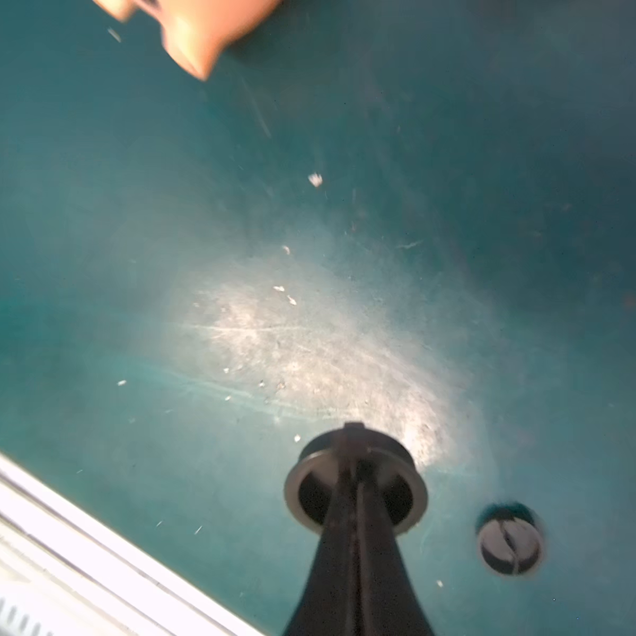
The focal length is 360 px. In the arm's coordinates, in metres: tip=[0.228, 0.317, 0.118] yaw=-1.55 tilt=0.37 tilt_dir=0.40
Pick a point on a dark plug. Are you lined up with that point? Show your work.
Dark plug: at (306, 473)
Where the gripper would land: (375, 375)
Error right in the image ≈ -0.012 m
Error up in the image ≈ 0.007 m, after correcting for the viewing angle (in raw pixels, the point is below the landing spot)
Image right, in the arm's axes = (cos(yaw), sin(yaw)) = (cos(-1.55), sin(-1.55)) = (0.021, -1.000)
Image up, in the arm's axes = (-sin(yaw), cos(yaw)) = (1.000, 0.021)
Move = error right × image right + error up × image up = -0.012 × (0.021, -1.000) + 0.007 × (1.000, 0.021) = (0.007, 0.012) m
Goal = tip + move = (0.228, 0.317) + (0.007, 0.012) = (0.235, 0.329) m
Length of the move = √(0.007² + 0.012²) = 0.014 m
Lined up (within 0.02 m)? 0.014 < 0.02, so yes
